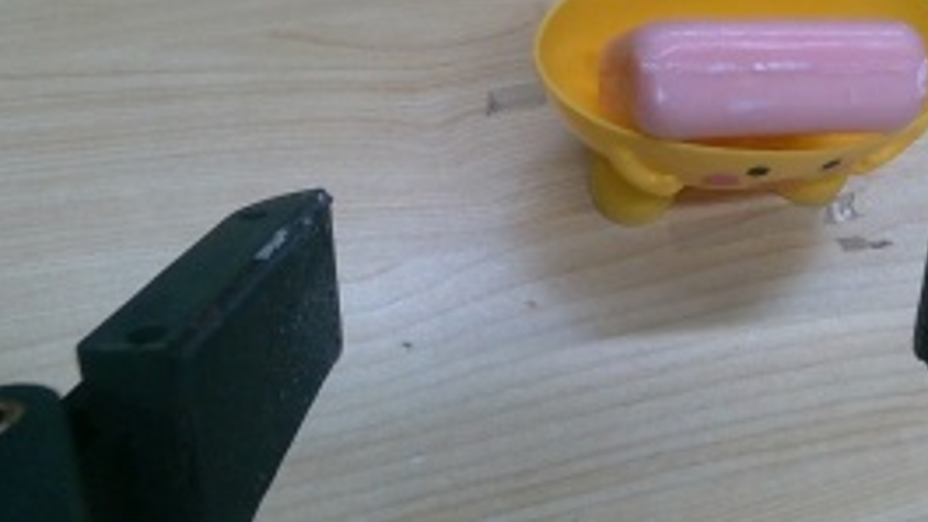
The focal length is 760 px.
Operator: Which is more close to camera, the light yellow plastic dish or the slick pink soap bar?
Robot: The slick pink soap bar.
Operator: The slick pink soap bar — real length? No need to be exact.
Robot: Approx. 75 mm.
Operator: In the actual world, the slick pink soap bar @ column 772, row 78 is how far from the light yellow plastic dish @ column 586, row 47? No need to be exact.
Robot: Approx. 61 mm.
